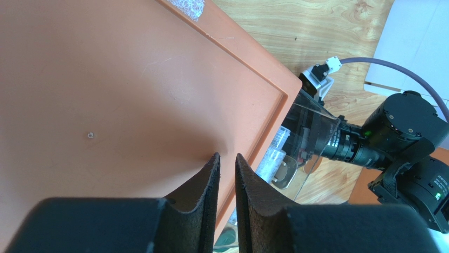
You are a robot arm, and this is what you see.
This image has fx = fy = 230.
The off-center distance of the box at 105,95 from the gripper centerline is 5 cm to the left.
